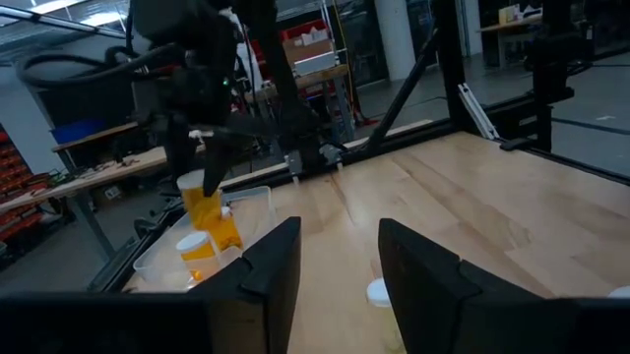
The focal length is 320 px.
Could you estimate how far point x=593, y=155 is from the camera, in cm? 206.6 centimeters
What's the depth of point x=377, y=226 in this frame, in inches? 19.0 inches
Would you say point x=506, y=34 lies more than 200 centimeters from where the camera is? yep
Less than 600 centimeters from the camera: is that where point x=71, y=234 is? yep
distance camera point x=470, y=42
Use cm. 463.3 centimeters
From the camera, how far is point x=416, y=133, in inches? 30.9 inches
